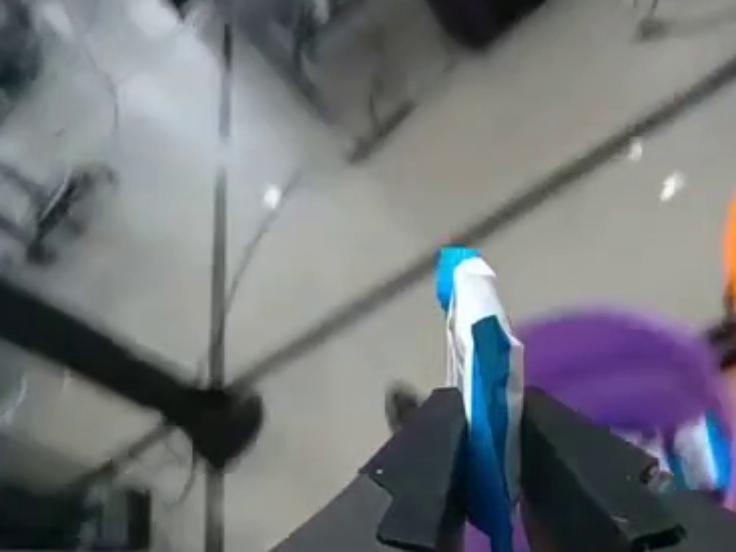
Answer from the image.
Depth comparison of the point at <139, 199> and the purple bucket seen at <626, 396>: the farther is the point at <139, 199>.
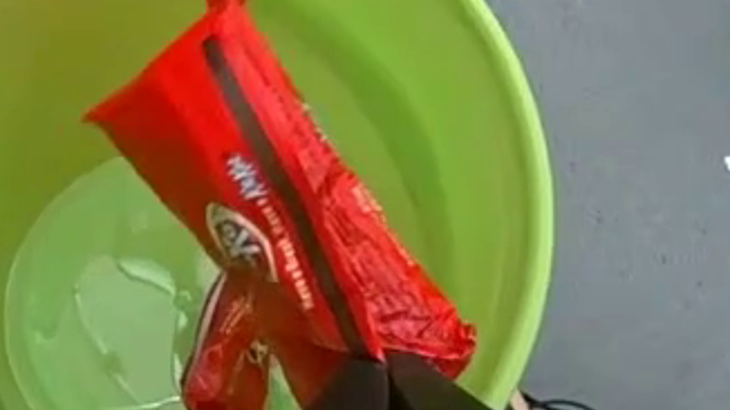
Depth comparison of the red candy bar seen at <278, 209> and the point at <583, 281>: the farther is the point at <583, 281>.
